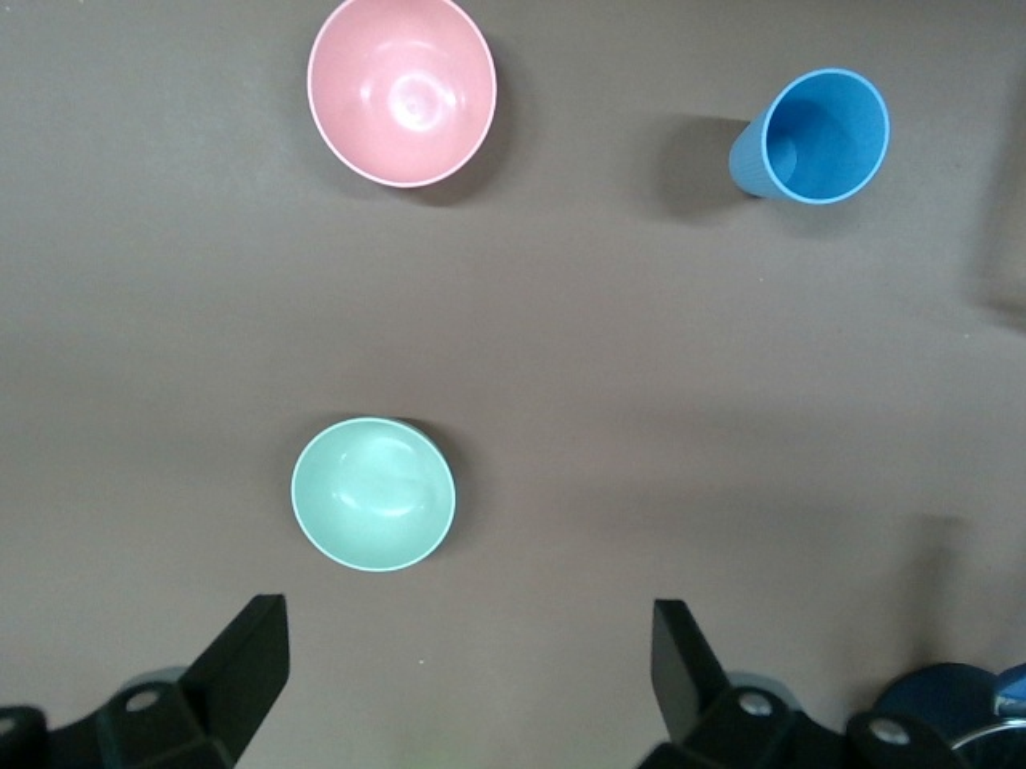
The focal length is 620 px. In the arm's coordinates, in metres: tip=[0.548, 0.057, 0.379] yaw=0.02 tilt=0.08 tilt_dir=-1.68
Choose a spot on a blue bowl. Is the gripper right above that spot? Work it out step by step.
Blue bowl: pixel (372, 481)
Where the gripper would land: (504, 371)
Error right in the image ~ -0.120 m
Error up in the image ~ -0.101 m
Image right, in the arm's axes = (cos(yaw), sin(yaw)) = (cos(0.02), sin(0.02)) = (1.000, 0.020)
Image up, in the arm's axes = (-sin(yaw), cos(yaw)) = (-0.020, 1.000)
Move = error right * image right + error up * image up = -0.120 * (1.000, 0.020) + (-0.101) * (-0.020, 1.000) = (-0.118, -0.103) m
New position = tip + move = (0.548, 0.057) + (-0.118, -0.103) = (0.430, -0.046) m
Length of the move = sqrt((-0.118)**2 + (-0.103)**2) = 0.157 m
Lined up (within 0.02 m)? 0.157 >= 0.02, so no
